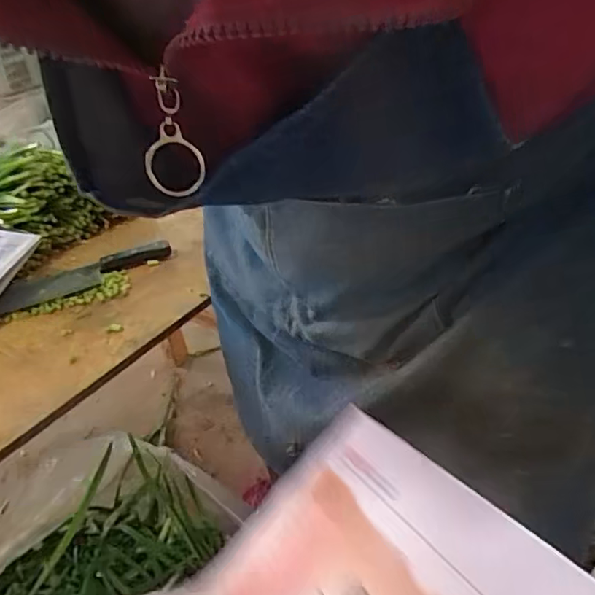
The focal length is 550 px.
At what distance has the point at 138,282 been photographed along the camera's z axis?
2.472 ft

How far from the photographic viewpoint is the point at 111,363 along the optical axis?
0.616 m

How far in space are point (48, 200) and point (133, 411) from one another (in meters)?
0.588

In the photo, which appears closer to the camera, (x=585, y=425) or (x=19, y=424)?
(x=585, y=425)

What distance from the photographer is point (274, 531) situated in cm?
37.5

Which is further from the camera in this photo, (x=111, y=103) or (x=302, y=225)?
(x=302, y=225)

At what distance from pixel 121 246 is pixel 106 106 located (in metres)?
0.703

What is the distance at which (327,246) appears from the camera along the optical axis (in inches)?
15.36

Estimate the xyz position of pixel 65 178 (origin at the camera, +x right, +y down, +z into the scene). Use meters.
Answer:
(-0.359, -0.184, 0.847)

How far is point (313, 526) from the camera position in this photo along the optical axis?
35.4cm

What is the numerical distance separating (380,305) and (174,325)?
344 millimetres

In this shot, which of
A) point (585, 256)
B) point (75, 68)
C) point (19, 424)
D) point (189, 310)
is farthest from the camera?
point (189, 310)

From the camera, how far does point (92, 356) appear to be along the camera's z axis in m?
0.623

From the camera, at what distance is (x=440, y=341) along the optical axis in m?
0.392

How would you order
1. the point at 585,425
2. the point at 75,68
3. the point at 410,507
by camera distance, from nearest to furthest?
the point at 75,68 < the point at 410,507 < the point at 585,425

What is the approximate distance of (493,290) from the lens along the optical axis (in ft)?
1.228

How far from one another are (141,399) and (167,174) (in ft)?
3.814

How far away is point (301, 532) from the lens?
357mm

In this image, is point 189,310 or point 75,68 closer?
point 75,68

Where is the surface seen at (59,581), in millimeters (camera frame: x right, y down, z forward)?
(-241, 288, 556)

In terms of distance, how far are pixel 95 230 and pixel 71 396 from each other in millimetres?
394

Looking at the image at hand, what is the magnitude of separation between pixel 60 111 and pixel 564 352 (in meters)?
0.327

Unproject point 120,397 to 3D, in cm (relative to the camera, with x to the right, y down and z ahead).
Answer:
(-40.5, 22.9, 125.5)
